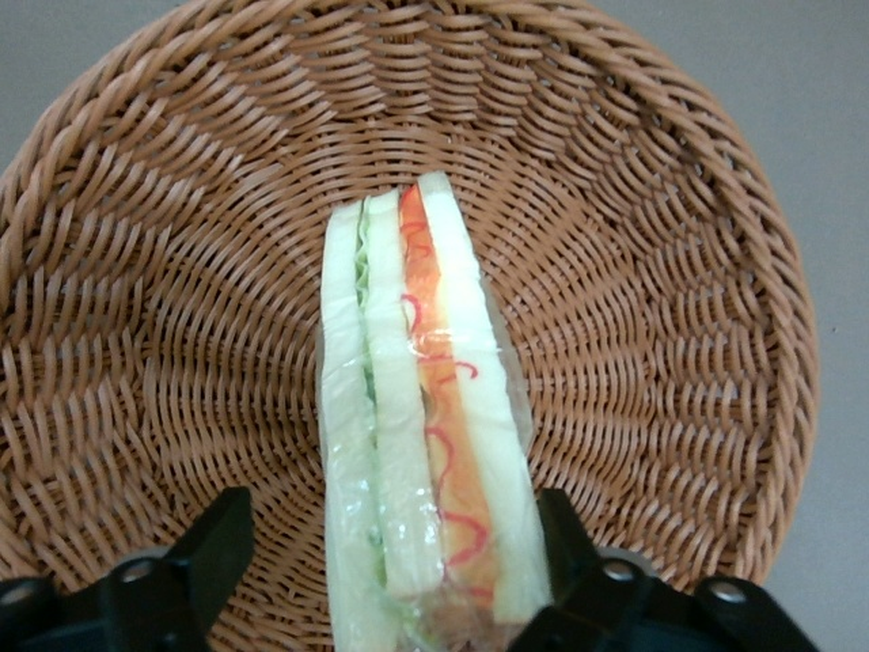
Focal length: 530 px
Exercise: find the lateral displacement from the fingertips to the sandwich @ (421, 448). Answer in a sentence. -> With respect to the gripper tips, the lateral displacement of the sandwich @ (421, 448) is 0.8 centimeters to the right.
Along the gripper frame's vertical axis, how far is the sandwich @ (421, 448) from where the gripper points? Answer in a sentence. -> In the wrist view, the vertical jog that puts the tool tip in line with the sandwich @ (421, 448) is 3.0 centimeters up.
